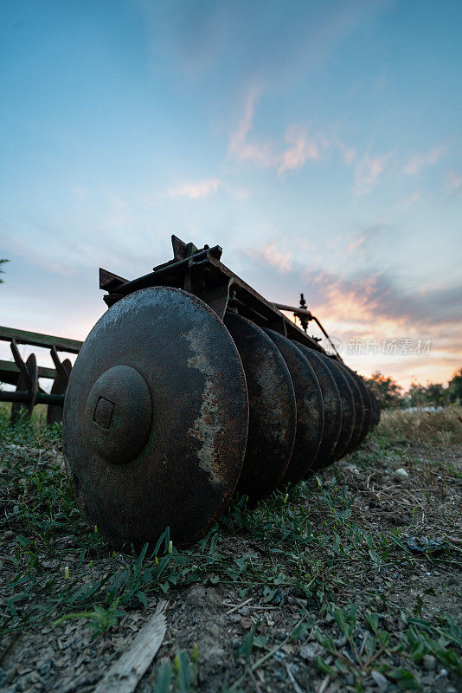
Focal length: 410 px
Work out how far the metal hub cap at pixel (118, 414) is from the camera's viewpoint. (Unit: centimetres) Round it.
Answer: Roughly 82 cm from the viewpoint.
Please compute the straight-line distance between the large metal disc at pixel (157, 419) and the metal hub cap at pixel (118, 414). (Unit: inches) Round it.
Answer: 3 in
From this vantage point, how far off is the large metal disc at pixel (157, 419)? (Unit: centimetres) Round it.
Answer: That's 81 cm.
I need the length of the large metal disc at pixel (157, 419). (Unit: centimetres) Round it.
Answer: 52 cm, roughly.
